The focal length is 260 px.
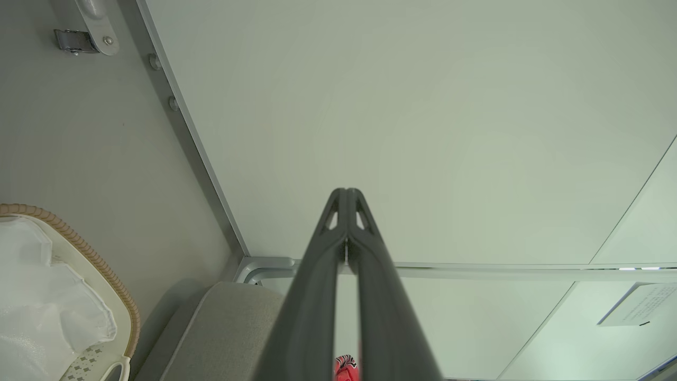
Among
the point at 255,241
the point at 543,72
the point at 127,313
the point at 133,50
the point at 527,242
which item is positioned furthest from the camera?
the point at 255,241

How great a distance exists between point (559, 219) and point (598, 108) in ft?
0.981

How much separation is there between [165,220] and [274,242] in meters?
0.322

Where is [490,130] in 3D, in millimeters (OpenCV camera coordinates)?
(326, -109, 547)

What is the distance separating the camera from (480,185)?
62.6 centimetres

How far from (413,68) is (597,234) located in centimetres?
67.8

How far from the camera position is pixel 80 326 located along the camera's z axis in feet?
1.166

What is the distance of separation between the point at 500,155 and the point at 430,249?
34.7cm

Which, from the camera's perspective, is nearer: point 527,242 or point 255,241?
point 527,242

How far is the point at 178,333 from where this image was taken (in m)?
0.589

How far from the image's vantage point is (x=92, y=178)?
17.87 inches

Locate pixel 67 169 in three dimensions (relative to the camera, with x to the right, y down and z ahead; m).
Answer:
(-0.460, -0.019, 0.411)

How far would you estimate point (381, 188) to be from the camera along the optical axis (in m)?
0.678

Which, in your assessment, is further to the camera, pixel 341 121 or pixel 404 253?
pixel 404 253

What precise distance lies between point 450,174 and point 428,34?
319 mm

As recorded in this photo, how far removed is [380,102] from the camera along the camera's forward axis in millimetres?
552

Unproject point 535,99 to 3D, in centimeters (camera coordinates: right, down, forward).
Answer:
(38.9, -16.1, 49.7)

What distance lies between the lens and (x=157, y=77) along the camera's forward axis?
0.604 m

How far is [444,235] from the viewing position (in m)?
0.740

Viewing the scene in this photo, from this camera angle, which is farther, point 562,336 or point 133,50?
point 562,336

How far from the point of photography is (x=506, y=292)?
32.30 inches

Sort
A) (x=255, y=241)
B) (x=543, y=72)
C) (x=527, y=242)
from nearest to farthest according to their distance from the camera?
(x=543, y=72)
(x=527, y=242)
(x=255, y=241)

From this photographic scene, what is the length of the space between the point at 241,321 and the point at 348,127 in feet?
1.695
